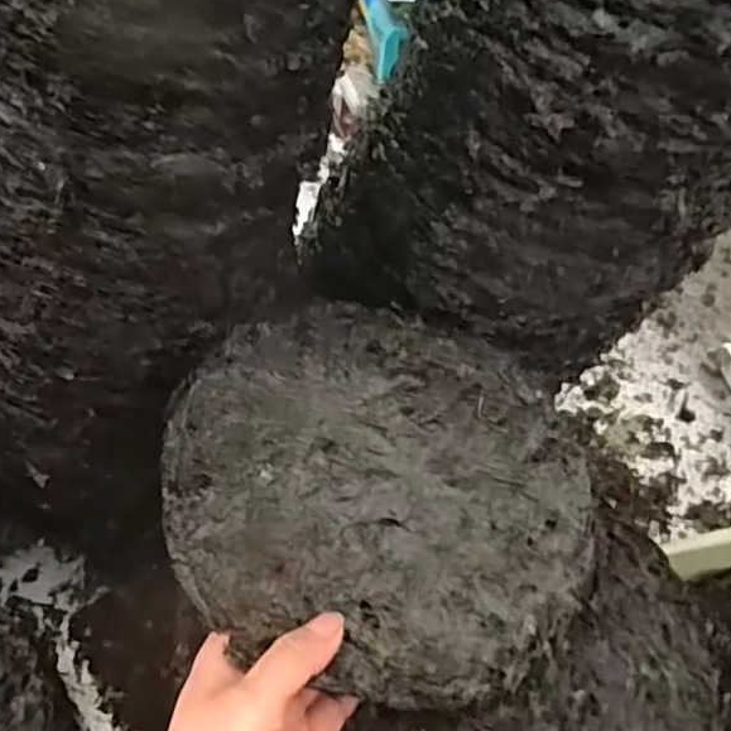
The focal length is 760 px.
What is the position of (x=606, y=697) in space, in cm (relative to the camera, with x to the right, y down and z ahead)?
(10.2, 14.1, 34.0)

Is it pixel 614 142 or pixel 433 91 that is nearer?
pixel 614 142

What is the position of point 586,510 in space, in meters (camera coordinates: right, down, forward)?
(0.104, 0.069, 0.373)

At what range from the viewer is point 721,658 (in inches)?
19.01

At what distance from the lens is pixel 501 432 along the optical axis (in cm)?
39.2

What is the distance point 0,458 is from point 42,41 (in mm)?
305

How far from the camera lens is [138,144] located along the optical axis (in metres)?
0.293

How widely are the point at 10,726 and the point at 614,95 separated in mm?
396

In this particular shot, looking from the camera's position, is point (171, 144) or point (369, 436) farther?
point (369, 436)

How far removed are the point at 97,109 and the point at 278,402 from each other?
0.524 feet

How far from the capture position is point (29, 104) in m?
0.276

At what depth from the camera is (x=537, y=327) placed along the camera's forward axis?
1.383 ft

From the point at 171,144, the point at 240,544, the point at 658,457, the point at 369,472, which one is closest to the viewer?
the point at 171,144

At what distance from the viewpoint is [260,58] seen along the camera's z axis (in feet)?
0.950

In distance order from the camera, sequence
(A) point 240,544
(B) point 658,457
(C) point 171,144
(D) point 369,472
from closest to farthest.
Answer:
1. (C) point 171,144
2. (A) point 240,544
3. (D) point 369,472
4. (B) point 658,457

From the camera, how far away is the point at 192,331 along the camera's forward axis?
38.7cm

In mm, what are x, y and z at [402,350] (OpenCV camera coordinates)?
(19, -8, 405)

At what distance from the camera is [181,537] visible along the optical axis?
0.324 m

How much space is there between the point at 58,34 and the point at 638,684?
34.9 cm

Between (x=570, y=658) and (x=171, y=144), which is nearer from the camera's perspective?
(x=171, y=144)

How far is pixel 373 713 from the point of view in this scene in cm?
33.7

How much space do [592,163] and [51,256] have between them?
246 mm

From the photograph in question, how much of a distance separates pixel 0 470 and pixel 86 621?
0.111 meters
